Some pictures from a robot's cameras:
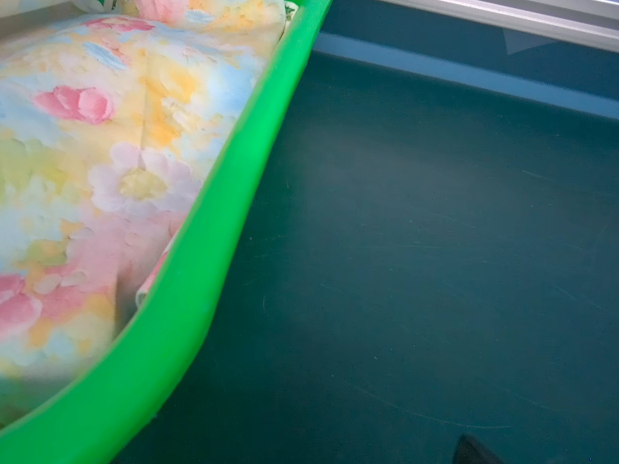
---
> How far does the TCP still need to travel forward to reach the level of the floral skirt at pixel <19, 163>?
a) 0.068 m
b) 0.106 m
a
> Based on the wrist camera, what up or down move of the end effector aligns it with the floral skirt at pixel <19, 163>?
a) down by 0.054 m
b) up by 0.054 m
b
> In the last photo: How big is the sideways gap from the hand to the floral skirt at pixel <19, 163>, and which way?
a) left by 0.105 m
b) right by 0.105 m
a
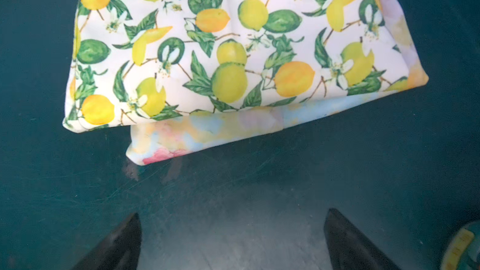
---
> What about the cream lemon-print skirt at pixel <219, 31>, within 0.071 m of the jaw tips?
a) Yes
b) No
b
